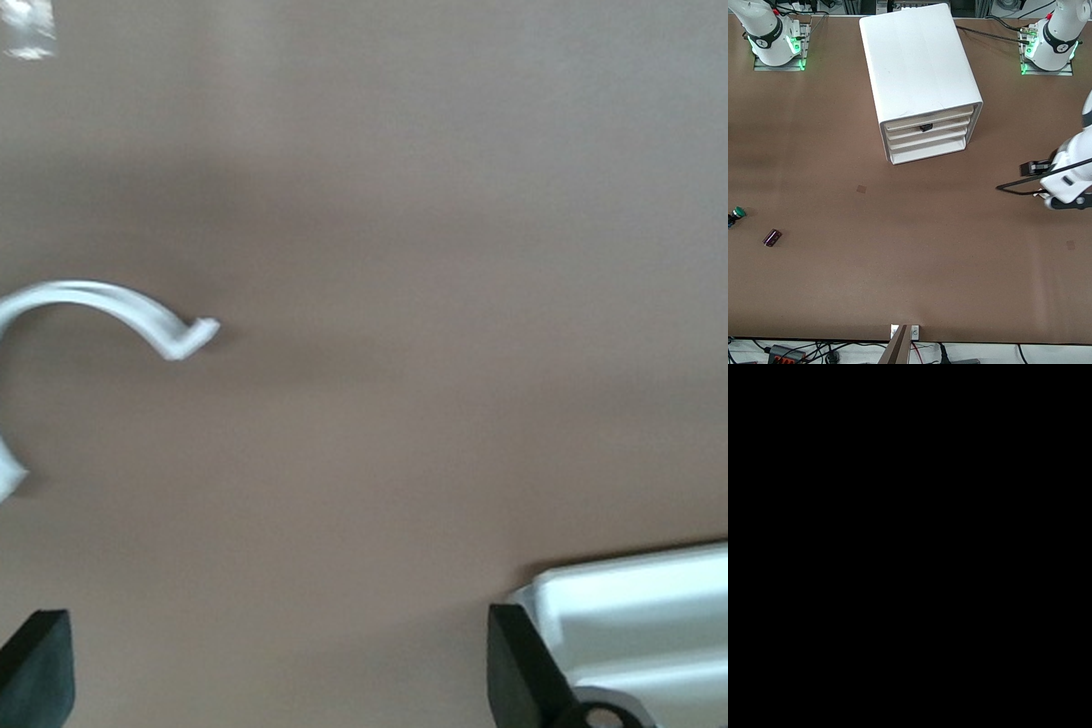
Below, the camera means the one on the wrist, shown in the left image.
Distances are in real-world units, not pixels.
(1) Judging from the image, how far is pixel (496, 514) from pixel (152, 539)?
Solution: Close to 23.6 cm.
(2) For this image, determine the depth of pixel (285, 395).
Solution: It's about 44.7 cm away.
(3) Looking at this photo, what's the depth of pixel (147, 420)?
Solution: Looks like 45.1 cm.
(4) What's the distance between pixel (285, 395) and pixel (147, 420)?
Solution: Straight line: 9.2 cm.
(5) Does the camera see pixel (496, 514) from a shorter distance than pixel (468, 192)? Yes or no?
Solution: No.
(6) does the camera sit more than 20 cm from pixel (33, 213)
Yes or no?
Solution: Yes.
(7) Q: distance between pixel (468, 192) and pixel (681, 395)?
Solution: Approximately 18.9 cm.
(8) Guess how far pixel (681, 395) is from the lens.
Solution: That's 45.2 cm.
